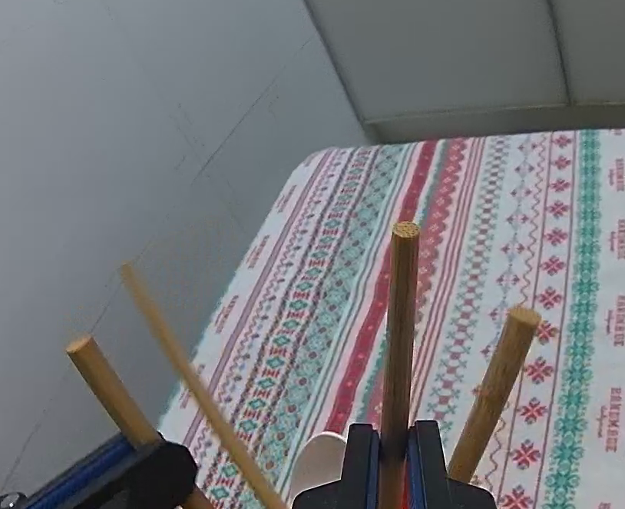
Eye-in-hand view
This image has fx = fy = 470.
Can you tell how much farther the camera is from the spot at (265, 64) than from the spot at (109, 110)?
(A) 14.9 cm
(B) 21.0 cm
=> B
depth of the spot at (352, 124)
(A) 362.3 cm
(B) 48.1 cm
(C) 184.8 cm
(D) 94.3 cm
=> D
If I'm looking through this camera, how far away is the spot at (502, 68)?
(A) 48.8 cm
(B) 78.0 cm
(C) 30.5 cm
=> B
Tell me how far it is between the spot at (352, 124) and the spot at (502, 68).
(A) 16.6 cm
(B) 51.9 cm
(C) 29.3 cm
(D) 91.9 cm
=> C
